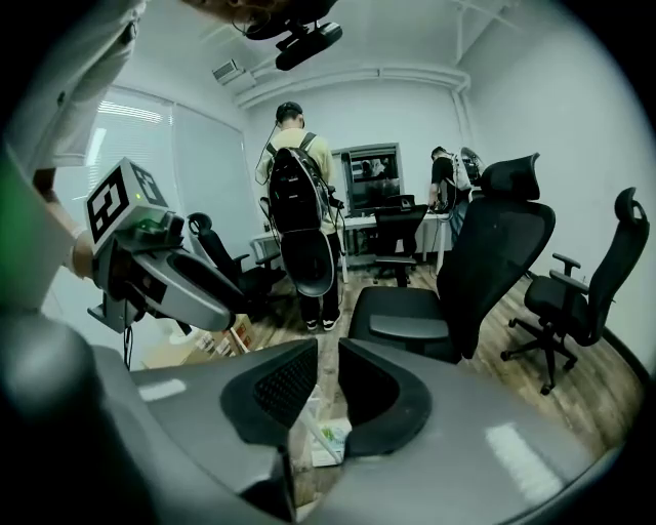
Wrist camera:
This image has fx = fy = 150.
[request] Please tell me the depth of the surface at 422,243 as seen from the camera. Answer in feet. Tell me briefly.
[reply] Around 7.0 feet.
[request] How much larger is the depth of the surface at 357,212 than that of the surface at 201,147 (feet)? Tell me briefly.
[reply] 3.0 feet.
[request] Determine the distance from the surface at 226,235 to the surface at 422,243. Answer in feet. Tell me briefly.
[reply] About 8.8 feet, straight-line.
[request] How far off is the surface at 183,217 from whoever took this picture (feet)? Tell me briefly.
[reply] Roughly 3.5 feet from the viewpoint.
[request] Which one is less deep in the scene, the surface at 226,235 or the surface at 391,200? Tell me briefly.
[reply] Looks like the surface at 391,200.
